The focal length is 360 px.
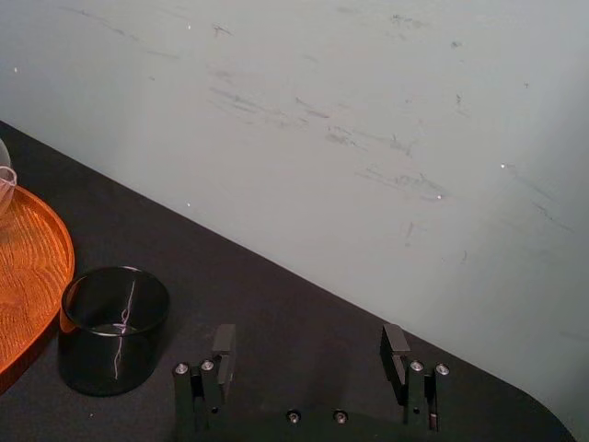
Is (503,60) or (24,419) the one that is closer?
(24,419)

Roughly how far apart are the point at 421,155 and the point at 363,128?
0.204 feet

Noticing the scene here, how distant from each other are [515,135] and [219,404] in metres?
0.33

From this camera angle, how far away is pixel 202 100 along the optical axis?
40.5 cm

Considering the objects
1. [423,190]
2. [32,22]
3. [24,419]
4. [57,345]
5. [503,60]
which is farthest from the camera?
[32,22]

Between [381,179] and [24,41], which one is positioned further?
[24,41]

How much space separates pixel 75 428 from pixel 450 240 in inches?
13.62

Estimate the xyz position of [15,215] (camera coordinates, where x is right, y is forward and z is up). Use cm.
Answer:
(-27.2, 34.7, 1.0)

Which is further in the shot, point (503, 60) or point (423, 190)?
point (423, 190)

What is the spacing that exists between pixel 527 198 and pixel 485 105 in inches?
3.75

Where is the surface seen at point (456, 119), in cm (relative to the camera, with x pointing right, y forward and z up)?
(14.7, 33.2, 9.9)

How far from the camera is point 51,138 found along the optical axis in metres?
0.49

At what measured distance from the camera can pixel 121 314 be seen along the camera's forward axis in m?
0.28

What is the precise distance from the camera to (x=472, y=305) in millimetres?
386

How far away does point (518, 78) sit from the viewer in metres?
0.31

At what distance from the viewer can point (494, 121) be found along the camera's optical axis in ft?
1.06

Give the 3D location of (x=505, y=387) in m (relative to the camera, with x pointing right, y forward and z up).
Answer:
(0.226, 0.388, -0.174)

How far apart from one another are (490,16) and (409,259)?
9.17 inches

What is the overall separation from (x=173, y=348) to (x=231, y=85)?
0.27 metres

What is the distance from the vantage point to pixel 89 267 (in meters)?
0.33

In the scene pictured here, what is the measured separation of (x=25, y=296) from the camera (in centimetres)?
27.6

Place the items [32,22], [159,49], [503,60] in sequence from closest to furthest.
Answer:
1. [503,60]
2. [159,49]
3. [32,22]

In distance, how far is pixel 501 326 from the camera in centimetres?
38.3
